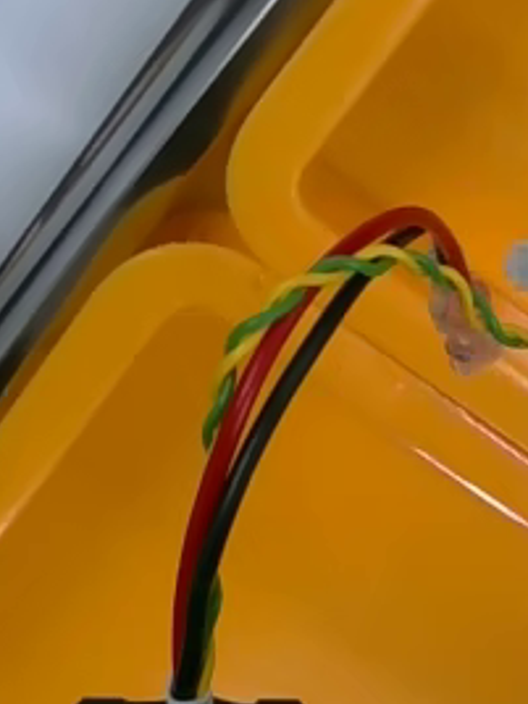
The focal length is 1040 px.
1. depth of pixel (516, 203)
~29.0 centimetres
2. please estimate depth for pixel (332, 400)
~30.9 centimetres
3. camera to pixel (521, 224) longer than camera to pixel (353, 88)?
yes
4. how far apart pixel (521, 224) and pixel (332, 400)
~7.4 centimetres
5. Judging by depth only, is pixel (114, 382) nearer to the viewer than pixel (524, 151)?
yes
